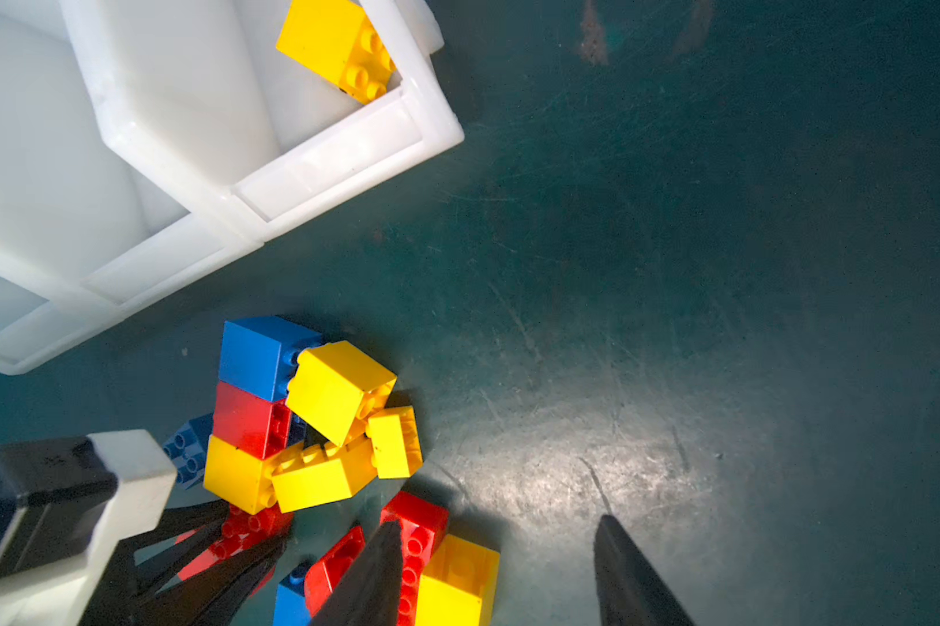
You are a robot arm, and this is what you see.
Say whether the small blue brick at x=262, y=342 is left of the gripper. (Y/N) Y.
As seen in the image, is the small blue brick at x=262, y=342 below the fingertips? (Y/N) N.
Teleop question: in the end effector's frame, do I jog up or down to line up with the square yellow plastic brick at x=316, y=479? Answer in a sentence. The gripper should go down.
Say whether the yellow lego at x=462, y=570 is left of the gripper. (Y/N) Y.
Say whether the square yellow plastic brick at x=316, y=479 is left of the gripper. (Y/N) Y.
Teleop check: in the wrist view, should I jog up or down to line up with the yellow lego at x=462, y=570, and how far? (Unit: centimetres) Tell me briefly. Estimate: 10.4cm down.
